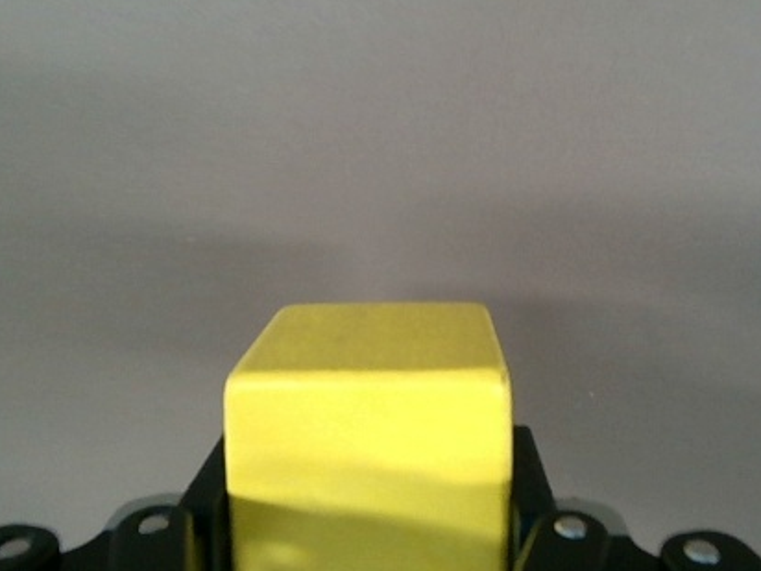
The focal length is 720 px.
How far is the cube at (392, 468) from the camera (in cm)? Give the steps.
Actual size: about 5.0 cm
Edges: (226, 471), (511, 466)
Size in pixels = sqrt((511 - 226)^2 + (471 - 466)^2) = 285 px
Distance = focal length * actual size / size in pixels = 720 * 5.0 / 285 = 12.6 cm
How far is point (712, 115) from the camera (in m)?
0.244
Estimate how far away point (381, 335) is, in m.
0.152
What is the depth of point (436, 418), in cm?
12.4
